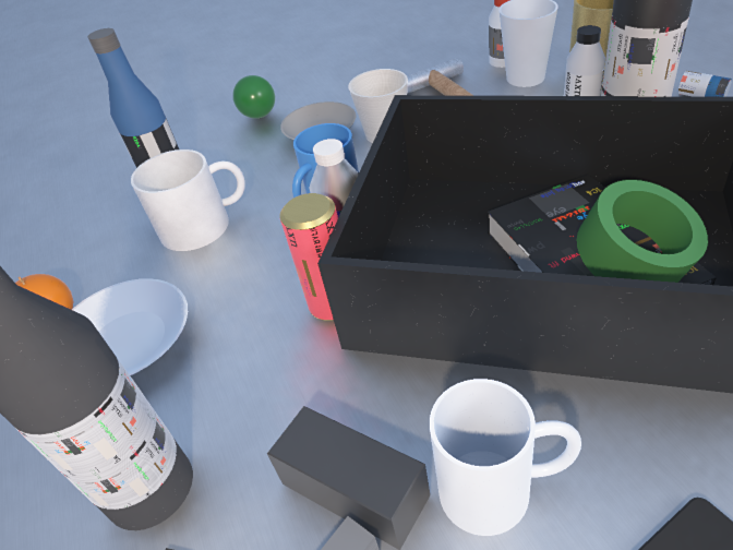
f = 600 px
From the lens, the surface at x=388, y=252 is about 27.6in away.
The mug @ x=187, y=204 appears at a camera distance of 28.4in.
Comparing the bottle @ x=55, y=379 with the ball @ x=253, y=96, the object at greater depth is the ball.
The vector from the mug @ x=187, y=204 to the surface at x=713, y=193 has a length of 24.6in.
